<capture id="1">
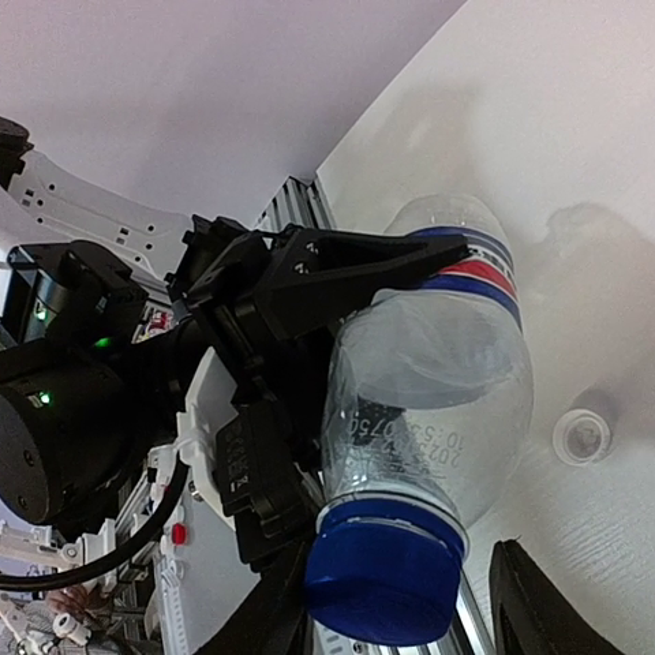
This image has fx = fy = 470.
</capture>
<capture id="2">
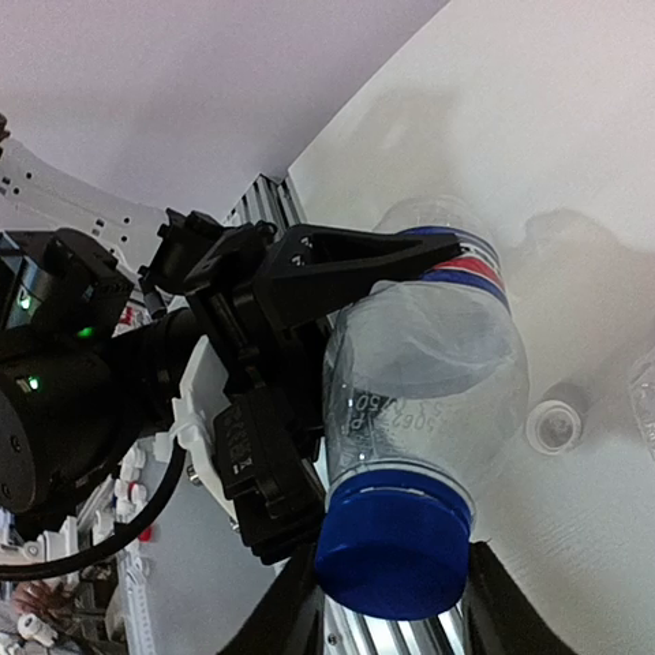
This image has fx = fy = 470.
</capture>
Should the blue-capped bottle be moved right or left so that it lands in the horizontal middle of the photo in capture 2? left
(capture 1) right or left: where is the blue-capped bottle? right
